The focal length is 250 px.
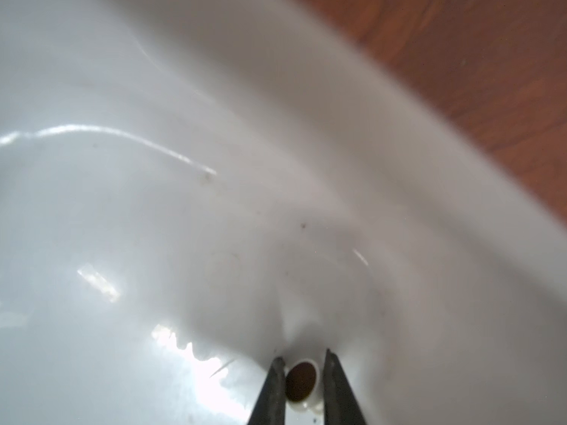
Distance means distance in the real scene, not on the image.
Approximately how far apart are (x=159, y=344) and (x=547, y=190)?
0.533 feet

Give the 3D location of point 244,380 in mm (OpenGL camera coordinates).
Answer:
(-14, -58, -93)

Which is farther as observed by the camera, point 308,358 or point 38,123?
point 308,358

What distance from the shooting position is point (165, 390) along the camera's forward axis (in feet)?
0.30

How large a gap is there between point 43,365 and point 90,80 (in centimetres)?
7.8

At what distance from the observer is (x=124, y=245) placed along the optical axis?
0.265 ft

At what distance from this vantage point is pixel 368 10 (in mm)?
79

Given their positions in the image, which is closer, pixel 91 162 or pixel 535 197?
pixel 91 162

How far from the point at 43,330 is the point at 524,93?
0.584 ft

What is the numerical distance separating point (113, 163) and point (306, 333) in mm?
80

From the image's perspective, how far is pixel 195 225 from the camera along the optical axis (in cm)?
8.3

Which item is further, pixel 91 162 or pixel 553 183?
pixel 553 183

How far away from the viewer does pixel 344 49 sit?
0.08 meters

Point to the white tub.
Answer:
(459, 229)

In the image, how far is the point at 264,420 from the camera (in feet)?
0.21

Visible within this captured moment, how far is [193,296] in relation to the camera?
0.288 ft

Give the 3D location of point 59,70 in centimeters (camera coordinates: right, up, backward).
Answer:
(-5.3, 3.1, -6.7)

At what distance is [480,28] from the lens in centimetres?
8.4
